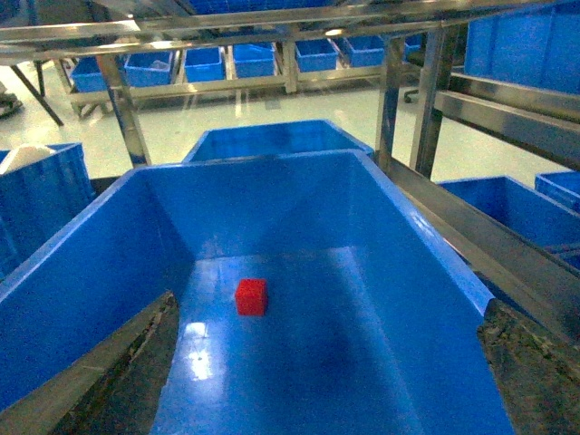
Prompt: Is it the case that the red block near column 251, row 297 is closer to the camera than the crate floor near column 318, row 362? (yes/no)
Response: No.

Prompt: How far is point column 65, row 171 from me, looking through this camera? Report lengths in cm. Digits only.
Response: 83.1

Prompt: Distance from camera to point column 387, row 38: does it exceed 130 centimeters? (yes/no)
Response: No.

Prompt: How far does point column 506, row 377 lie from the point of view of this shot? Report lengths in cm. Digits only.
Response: 8.8

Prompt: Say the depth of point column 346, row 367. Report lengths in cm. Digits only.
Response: 40.2

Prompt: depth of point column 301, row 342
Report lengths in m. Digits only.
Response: 0.440

